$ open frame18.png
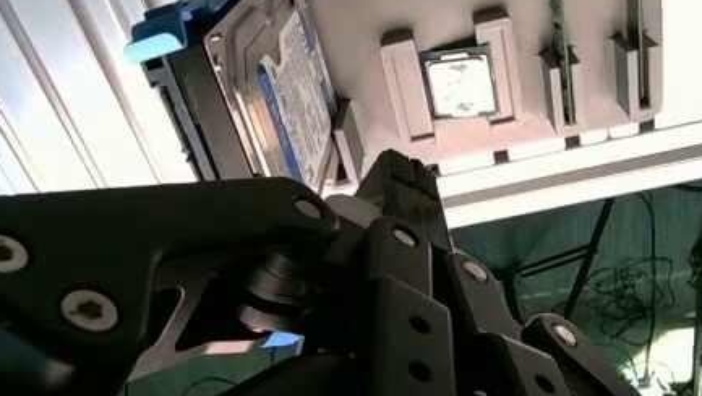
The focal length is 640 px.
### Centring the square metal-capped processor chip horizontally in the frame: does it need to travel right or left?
Left.

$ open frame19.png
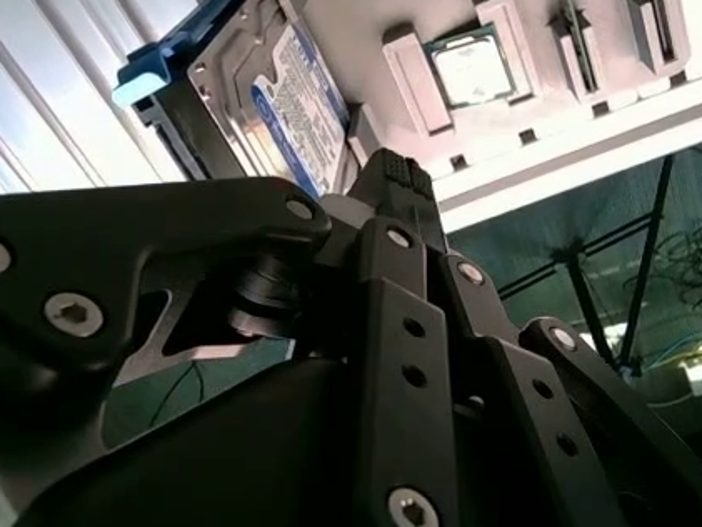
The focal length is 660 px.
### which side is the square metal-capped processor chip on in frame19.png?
Right.

